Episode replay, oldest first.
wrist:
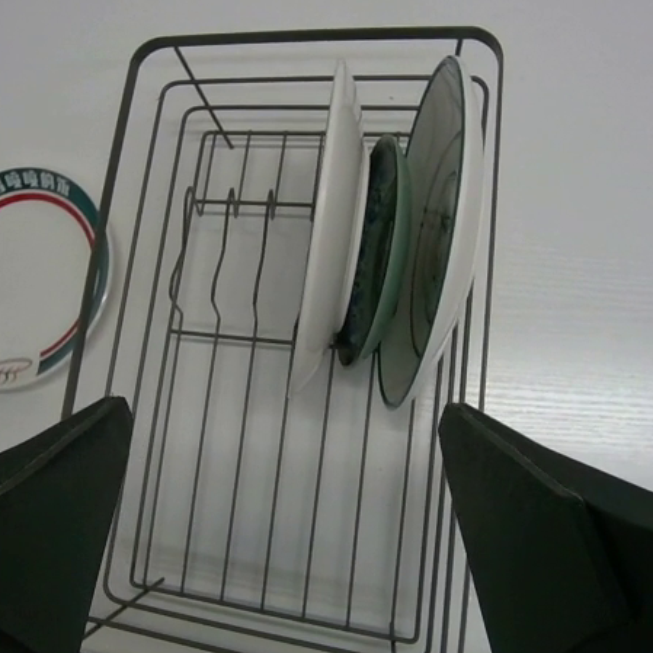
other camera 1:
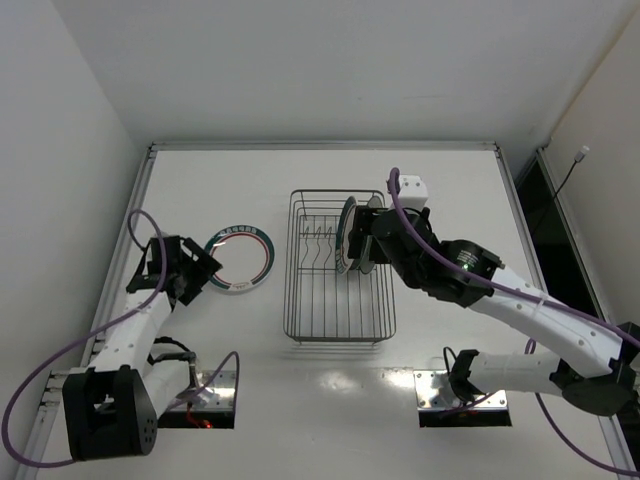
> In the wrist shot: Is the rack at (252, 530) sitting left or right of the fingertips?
Looks like left.
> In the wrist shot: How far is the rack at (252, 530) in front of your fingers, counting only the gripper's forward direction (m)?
Something like 0.086 meters.
